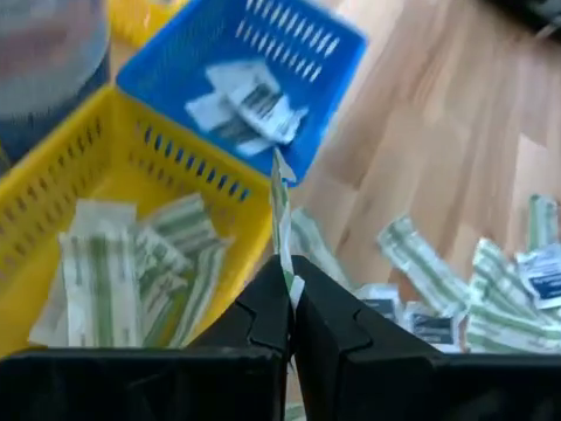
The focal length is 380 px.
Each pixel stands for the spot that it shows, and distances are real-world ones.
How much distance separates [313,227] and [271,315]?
192 mm

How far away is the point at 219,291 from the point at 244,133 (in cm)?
12.7

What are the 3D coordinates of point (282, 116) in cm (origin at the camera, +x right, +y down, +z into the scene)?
(0.1, -7.0, 28.3)

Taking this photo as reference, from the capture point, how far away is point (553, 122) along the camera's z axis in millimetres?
422

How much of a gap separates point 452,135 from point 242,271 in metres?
0.27

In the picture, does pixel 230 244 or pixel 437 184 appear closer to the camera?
pixel 230 244

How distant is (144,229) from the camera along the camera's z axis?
194mm

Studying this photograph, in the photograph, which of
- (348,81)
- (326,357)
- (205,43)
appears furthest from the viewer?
(205,43)

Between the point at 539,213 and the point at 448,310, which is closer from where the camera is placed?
the point at 448,310

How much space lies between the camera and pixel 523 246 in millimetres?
326

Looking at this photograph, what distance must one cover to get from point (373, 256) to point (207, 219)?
4.86 inches

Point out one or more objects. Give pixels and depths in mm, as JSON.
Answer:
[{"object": "blue bin", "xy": [282, 47], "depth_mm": 303}]

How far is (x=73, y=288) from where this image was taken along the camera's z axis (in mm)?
171

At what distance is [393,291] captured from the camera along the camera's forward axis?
0.27m

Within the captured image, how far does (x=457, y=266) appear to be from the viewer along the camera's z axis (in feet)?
0.97

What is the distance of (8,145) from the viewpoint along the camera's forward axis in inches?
6.58

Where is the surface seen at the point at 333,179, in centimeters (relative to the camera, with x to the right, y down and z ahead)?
(4.0, -2.3, 29.0)

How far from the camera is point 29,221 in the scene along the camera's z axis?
0.585 ft
